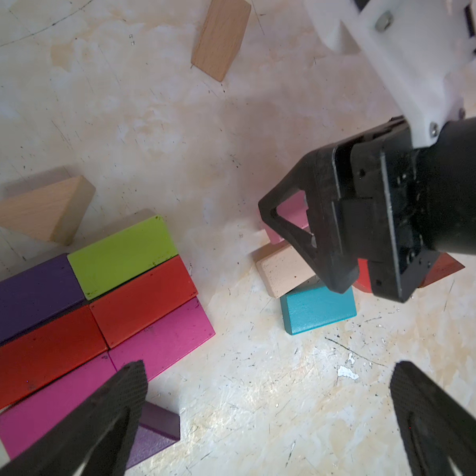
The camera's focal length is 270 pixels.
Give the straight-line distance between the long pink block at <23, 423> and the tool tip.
151 mm.

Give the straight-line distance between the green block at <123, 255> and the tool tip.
126 mm.

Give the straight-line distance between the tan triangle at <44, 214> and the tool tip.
148 mm.

